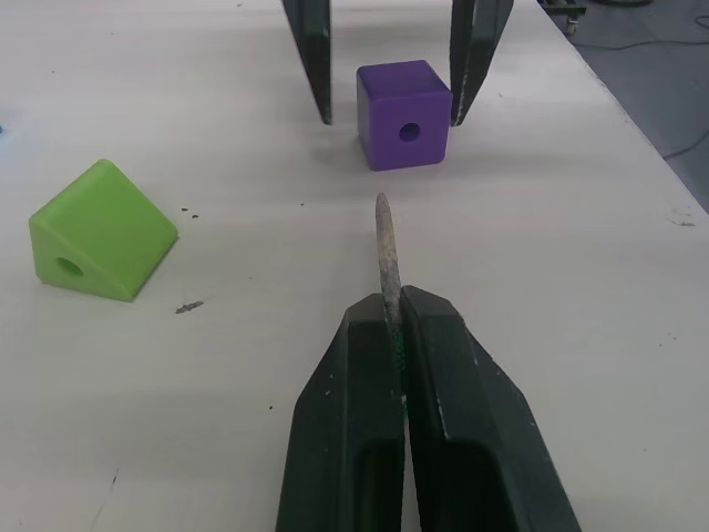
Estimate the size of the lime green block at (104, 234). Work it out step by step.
Actual size ≈ 3.7 cm
Edges: (54, 285), (143, 196)
Size in pixels = √((143 - 54)² + (285 - 196)²) = 126 px
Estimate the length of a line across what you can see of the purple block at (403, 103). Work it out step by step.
Actual size ≈ 3.8 cm
Edges: (399, 63), (411, 166)
Size in pixels = √((411 - 399)² + (166 - 63)²) = 104 px
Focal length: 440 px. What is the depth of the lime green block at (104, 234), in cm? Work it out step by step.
Distance = focal length × actual size / size in pixels = 440 × 3.7 / 126 = 12.9 cm
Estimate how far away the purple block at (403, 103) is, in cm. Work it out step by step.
Distance = focal length × actual size / size in pixels = 440 × 3.8 / 104 = 16.1 cm
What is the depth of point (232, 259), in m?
0.135
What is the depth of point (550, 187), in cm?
15.3
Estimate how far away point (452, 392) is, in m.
0.065
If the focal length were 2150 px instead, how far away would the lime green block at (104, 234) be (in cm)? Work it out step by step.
Distance = focal length × actual size / size in pixels = 2150 × 3.7 / 126 = 63.1 cm
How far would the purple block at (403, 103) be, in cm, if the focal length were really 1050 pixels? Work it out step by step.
Distance = focal length × actual size / size in pixels = 1050 × 3.8 / 104 = 38.4 cm
